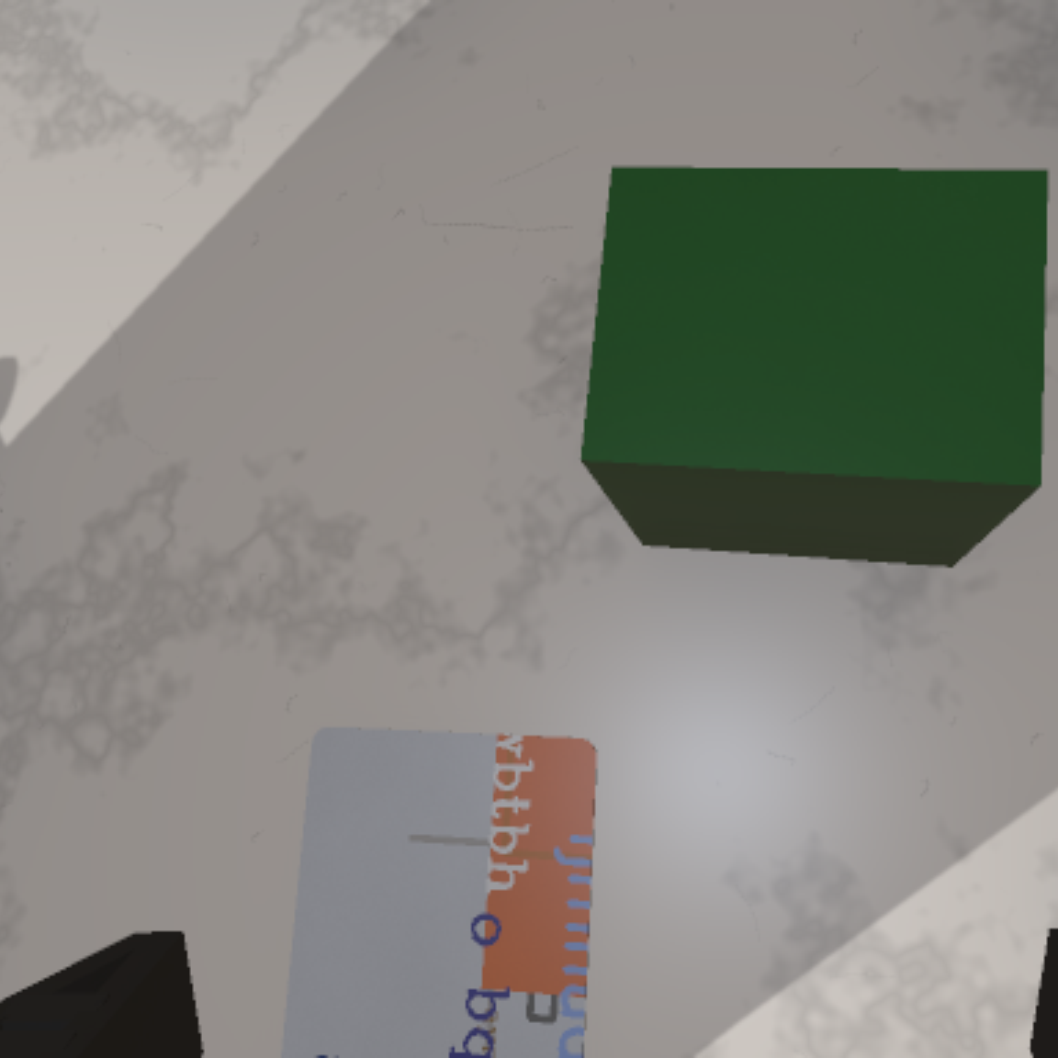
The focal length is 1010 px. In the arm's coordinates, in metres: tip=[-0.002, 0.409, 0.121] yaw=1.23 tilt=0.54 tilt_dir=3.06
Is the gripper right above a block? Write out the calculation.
Block: at (819, 359)
Spot straight below the gripper: (681, 884)
Error right in the picture ≈ 0.024 m
Error up in the picture ≈ 0.071 m
Picture right, in the arm's axes = (cos(yaw), sin(yaw)) = (cos(1.23), sin(1.23)) = (0.334, 0.942)
Picture up, in the arm's axes = (-sin(yaw), cos(yaw)) = (-0.942, 0.334)
Move = error right × picture right + error up × picture up = 0.024 × (0.334, 0.942) + 0.071 × (-0.942, 0.334) = (-0.059, 0.046) m
Target = tip + move = (-0.002, 0.409) + (-0.059, 0.046) = (-0.061, 0.455) m
Length of the move = √((-0.059)² + 0.046²) = 0.075 m
Lined up (within 0.02 m)? 0.075 ≥ 0.02, so no
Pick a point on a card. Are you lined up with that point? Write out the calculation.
Card: at (442, 896)
Spot straight below the gripper: (681, 884)
Error right in the picture ≈ -0.042 m
Error up in the picture ≈ -0.003 m
Picture right, in the arm's axes = (cos(yaw), sin(yaw)) = (cos(1.23), sin(1.23)) = (0.334, 0.942)
Picture up, in the arm's axes = (-sin(yaw), cos(yaw)) = (-0.942, 0.334)
Move = error right × picture right + error up × picture up = -0.042 × (0.334, 0.942) + (-0.003) × (-0.942, 0.334) = (-0.011, -0.041) m
Target = tip + move = (-0.002, 0.409) + (-0.011, -0.041) = (-0.013, 0.368) m
Length of the move = √((-0.011)² + (-0.041)²) = 0.042 m
Lined up (within 0.02 m)? 0.042 ≥ 0.02, so no
